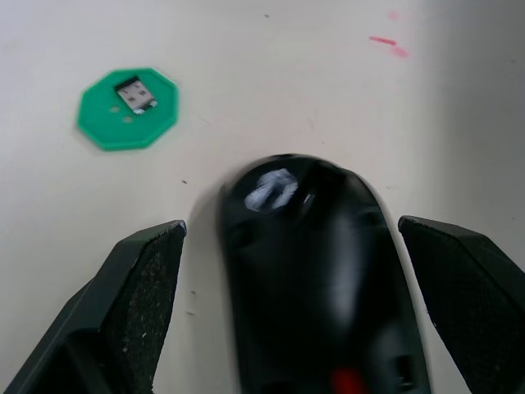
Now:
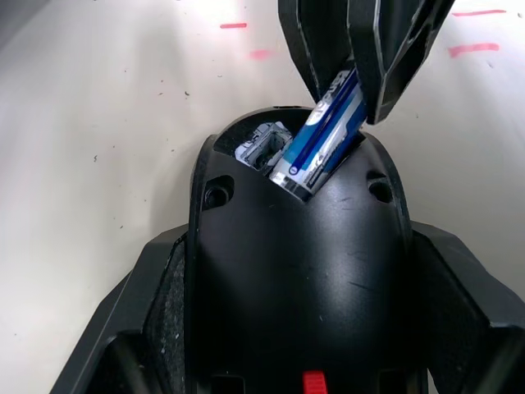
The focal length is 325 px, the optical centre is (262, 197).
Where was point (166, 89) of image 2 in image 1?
out of view
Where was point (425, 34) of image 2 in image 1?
out of view
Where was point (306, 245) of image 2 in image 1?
moved
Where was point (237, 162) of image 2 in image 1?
moved
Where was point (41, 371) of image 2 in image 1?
out of view
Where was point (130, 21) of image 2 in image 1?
out of view
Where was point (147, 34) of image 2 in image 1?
out of view
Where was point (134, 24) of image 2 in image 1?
out of view
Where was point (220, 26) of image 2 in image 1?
out of view
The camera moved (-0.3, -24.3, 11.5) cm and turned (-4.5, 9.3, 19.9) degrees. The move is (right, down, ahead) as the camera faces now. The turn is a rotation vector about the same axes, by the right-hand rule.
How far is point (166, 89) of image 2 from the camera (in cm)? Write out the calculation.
Same point in image 1: out of view, so can't triangulate
Depth: about 13.1 cm
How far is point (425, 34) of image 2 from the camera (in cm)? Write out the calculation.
Same point in image 1: out of view, so can't triangulate
Depth: about 7.3 cm
